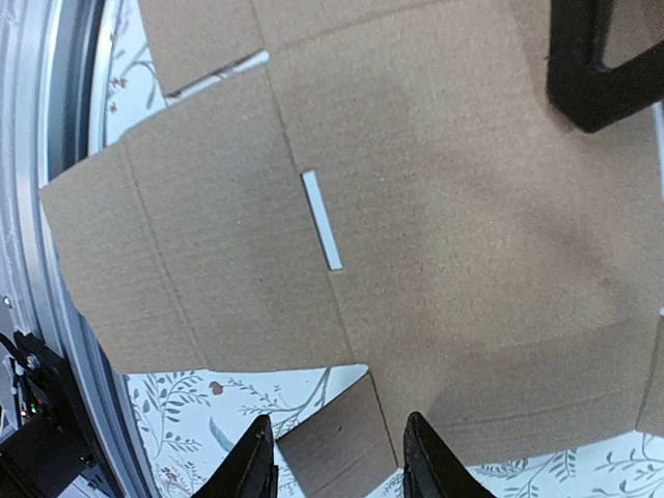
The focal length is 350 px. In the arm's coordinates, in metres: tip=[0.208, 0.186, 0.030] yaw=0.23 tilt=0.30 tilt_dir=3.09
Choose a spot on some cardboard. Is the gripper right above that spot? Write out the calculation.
Cardboard: at (496, 293)
Spot straight below the gripper: (345, 409)
Offset right in the picture ~ 0.039 m
Offset up in the picture ~ 0.037 m
Picture right, in the arm's axes = (cos(yaw), sin(yaw)) = (cos(0.23), sin(0.23)) = (0.974, 0.228)
Picture up, in the arm's axes = (-sin(yaw), cos(yaw)) = (-0.228, 0.974)
Move = offset right * picture right + offset up * picture up = 0.039 * (0.974, 0.228) + 0.037 * (-0.228, 0.974) = (0.030, 0.045) m
New position = tip + move = (0.208, 0.186) + (0.030, 0.045) = (0.238, 0.231) m
Distance to move = sqrt(0.030**2 + 0.045**2) = 0.054 m
Lined up (within 0.02 m)? 0.054 >= 0.02, so no
